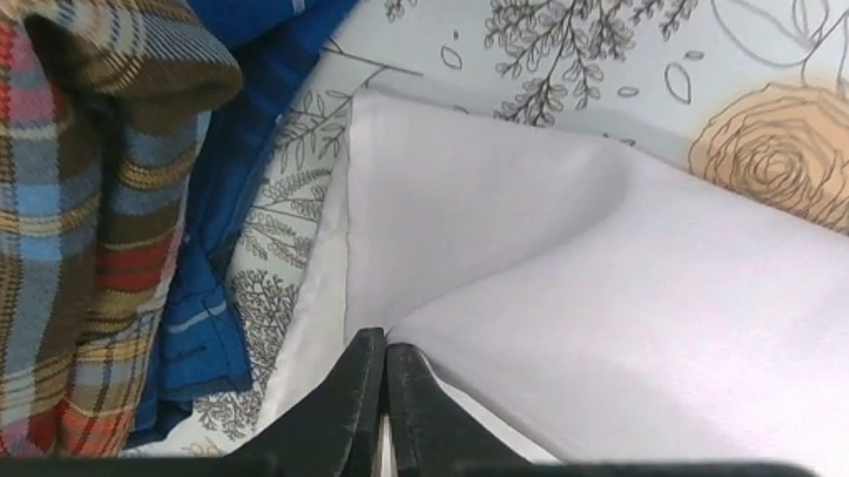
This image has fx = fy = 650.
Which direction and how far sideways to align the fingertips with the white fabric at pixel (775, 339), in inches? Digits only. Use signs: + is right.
3.7
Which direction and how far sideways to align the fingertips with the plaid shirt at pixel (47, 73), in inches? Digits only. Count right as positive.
-2.2
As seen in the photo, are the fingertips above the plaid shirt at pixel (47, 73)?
no
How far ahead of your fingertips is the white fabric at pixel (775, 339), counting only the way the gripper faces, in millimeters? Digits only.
7
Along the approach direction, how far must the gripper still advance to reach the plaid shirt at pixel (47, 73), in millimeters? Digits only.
11
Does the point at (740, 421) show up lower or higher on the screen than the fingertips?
lower
